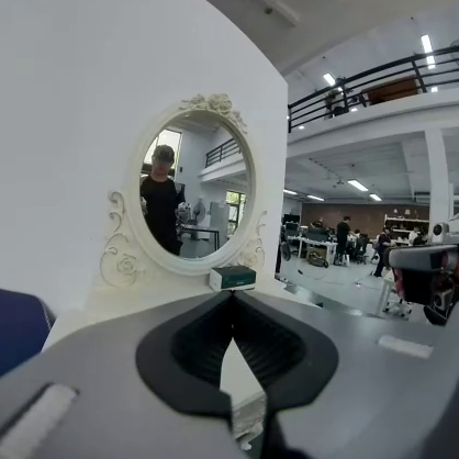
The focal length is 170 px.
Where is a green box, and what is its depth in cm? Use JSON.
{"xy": [234, 278], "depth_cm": 55.5}
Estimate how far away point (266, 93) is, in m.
0.746
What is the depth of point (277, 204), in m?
0.814
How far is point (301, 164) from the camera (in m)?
3.375
